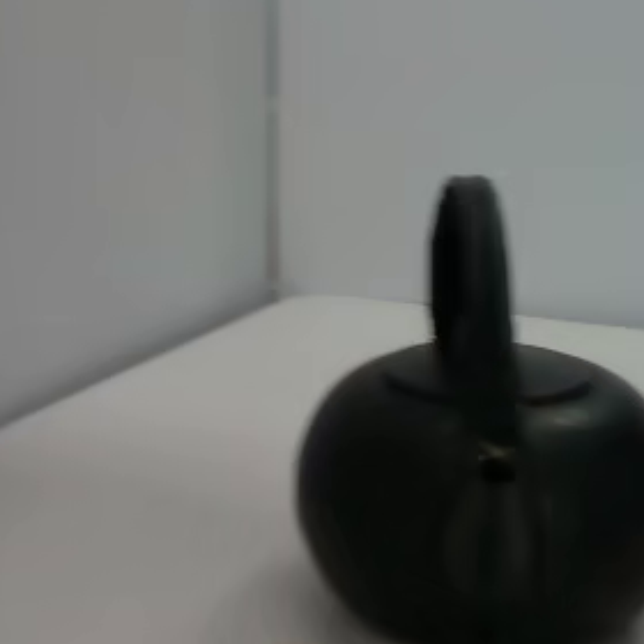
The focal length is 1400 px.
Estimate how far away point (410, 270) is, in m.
0.96
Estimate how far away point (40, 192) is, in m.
0.75
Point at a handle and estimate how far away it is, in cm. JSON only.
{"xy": [468, 247], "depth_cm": 44.7}
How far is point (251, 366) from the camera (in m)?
0.83
